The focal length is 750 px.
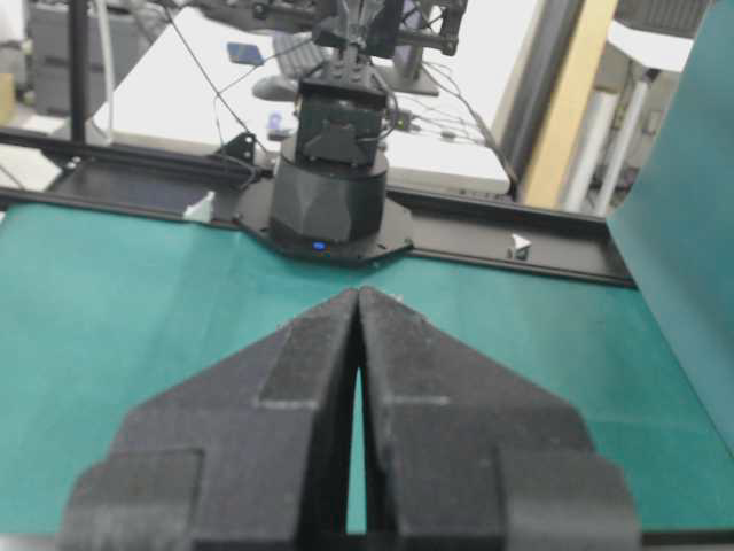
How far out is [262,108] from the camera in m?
1.136

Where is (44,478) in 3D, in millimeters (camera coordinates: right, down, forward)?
(-198, 120, 464)

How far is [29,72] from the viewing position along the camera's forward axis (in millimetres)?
2904

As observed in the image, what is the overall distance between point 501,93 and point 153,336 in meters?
1.424

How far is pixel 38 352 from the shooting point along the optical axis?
56.1 cm

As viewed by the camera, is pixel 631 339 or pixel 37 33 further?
pixel 37 33

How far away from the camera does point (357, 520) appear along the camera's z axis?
48.9 cm

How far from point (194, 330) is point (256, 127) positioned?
509 mm

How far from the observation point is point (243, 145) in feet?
2.881

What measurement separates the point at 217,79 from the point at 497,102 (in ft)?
2.815

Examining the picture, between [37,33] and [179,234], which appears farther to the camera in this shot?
[37,33]

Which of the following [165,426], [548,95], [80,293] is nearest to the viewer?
[165,426]

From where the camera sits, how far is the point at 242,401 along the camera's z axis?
0.091m

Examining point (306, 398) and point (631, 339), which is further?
point (631, 339)

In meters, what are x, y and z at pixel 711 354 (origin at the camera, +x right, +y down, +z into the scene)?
(0.310, 0.061, 0.658)

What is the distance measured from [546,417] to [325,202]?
26.17 inches

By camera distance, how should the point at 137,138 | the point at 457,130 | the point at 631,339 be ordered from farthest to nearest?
the point at 457,130, the point at 137,138, the point at 631,339

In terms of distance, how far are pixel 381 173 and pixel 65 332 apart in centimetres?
33.5

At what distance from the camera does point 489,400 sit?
3.53 inches

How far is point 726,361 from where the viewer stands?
634 millimetres

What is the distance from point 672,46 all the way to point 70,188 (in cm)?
149.0

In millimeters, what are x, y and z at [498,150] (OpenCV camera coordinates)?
(213, -209, 1160)

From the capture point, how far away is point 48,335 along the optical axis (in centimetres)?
58.0
